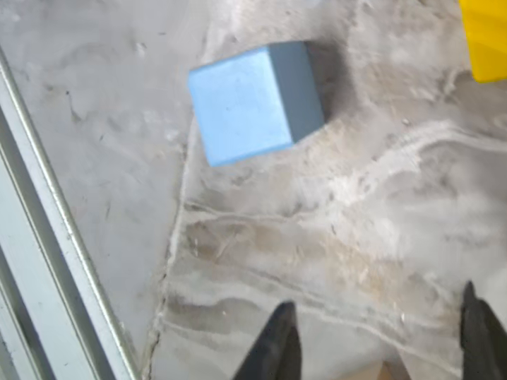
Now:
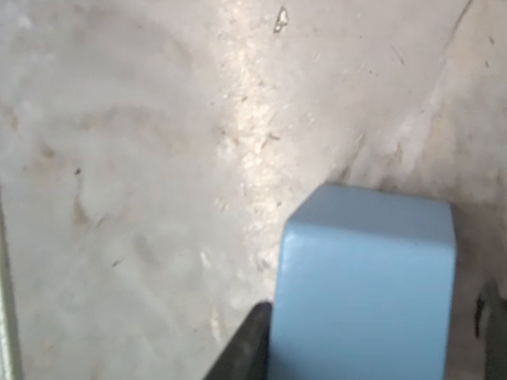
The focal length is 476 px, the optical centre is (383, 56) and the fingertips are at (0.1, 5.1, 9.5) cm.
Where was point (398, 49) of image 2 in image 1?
out of view
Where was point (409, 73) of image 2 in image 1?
out of view
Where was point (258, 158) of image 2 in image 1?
[158, 49]
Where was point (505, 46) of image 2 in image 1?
out of view
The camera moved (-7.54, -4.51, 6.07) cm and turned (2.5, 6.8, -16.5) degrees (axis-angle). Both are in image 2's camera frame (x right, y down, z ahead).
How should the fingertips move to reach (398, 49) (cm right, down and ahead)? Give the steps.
Match in image 1: out of view, so can't triangulate
Depth by eye ≈ 11.0 cm
Right of the camera = (x − centre x) × depth ÷ focal length = (398 − 383) × 11.0 ÷ 476 = 0.3 cm
Down from the camera = (y − centre y) × depth ÷ focal length = (49 − 56) × 11.0 ÷ 476 = -0.2 cm
Offset = (right, down, depth) − fingertips = (0.3, -0.2, 11.0) − (0.1, 5.1, 9.5) = (0.2, -5.3, 1.5) cm
Between the fingers? no
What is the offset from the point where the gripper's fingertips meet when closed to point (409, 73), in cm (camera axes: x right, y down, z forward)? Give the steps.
Match in image 1: out of view, so can't triangulate
Depth by eye ≈ 10.9 cm
Right of the camera = (x − centre x) × depth ÷ focal length = (409 − 383) × 10.9 ÷ 476 = 0.6 cm
Down from the camera = (y − centre y) × depth ÷ focal length = (73 − 56) × 10.9 ÷ 476 = 0.4 cm
Offset = (right, down, depth) − fingertips = (0.6, 0.4, 10.9) − (0.1, 5.1, 9.5) = (0.5, -4.7, 1.4) cm
Between the fingers? no
